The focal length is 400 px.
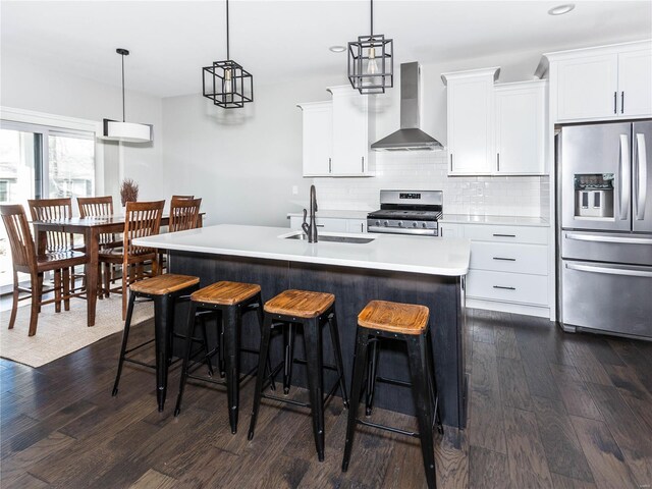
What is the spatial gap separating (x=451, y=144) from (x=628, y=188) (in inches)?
62.9

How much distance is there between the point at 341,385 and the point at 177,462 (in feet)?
2.87

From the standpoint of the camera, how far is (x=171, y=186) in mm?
6305

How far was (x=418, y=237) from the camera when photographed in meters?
2.70

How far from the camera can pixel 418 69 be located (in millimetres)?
4355

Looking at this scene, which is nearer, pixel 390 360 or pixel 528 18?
pixel 390 360

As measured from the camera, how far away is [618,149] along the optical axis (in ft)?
10.4

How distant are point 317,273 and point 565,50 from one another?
3.39m

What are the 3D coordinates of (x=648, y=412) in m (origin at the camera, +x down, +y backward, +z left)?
(0.92, -2.17, -1.77)

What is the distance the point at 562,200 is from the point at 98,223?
164 inches

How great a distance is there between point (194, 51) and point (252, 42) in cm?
70

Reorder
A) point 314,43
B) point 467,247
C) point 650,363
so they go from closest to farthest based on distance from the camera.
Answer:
point 467,247 < point 650,363 < point 314,43

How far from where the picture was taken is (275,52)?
420 centimetres

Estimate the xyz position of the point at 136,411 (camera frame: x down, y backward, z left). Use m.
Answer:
(0.93, -2.21, 1.06)

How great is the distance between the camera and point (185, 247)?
2.32 meters

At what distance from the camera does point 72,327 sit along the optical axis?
347 cm

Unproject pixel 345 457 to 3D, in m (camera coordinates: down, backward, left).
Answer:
(0.94, -1.75, -0.09)

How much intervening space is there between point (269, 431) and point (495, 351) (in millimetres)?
1841

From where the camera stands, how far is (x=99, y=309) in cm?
399

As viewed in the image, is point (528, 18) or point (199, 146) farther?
point (199, 146)

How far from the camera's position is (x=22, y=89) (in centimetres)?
445

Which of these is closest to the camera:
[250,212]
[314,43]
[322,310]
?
[322,310]

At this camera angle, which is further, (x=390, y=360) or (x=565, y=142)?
(x=565, y=142)
